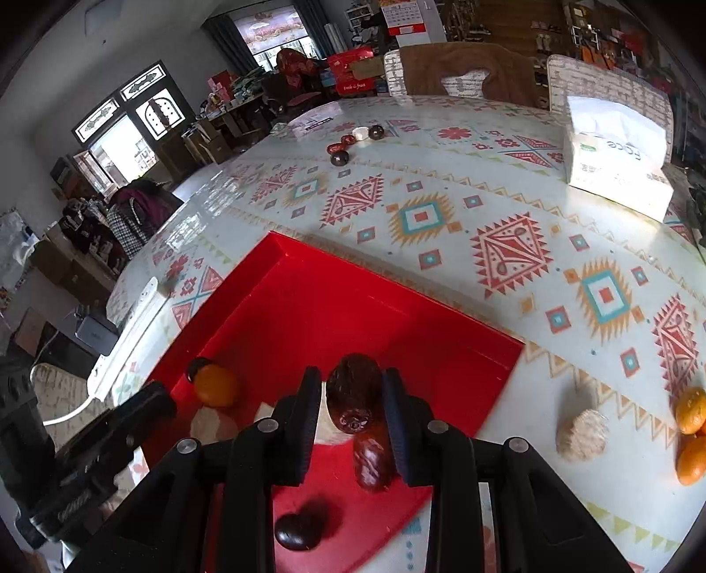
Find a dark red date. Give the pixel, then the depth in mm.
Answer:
(354, 395), 108 mm

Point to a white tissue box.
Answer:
(618,154)

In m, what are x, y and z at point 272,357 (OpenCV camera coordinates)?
(-0.059, 0.041, 0.203)

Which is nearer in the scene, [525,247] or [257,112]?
[525,247]

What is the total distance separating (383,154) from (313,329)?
273 mm

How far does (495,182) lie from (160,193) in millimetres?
1257

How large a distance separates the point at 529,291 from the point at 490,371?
0.231 ft

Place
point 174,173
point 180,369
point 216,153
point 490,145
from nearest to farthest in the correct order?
point 180,369 < point 490,145 < point 216,153 < point 174,173

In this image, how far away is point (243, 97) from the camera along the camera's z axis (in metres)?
2.539

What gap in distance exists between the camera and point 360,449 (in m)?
0.121

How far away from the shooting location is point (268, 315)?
0.230 m

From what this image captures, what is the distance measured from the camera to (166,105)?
2.853 metres

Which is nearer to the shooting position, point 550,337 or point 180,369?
point 550,337

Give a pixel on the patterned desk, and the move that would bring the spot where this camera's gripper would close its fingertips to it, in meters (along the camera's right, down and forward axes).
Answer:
(441, 211), offset (0.087, -0.124, 0.106)

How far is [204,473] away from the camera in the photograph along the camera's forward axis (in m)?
0.059

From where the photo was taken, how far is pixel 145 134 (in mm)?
2868

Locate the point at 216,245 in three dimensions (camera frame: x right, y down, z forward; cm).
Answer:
(-18.6, -8.3, 34.5)

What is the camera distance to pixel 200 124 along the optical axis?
9.522 ft

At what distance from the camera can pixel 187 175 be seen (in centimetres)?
369.9

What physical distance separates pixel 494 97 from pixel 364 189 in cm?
58.4
